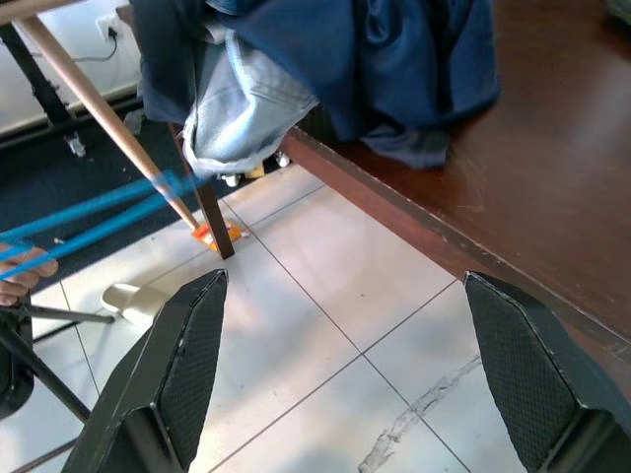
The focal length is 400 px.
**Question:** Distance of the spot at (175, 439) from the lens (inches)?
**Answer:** About 2.9in from the camera.

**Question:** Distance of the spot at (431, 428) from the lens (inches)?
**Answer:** About 33.7in from the camera.

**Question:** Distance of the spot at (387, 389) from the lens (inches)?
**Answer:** About 36.2in from the camera.

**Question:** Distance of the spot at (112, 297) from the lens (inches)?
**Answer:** About 44.4in from the camera.

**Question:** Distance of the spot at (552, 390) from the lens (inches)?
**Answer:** About 2.8in from the camera.

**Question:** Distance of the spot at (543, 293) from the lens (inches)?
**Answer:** About 9.6in from the camera.

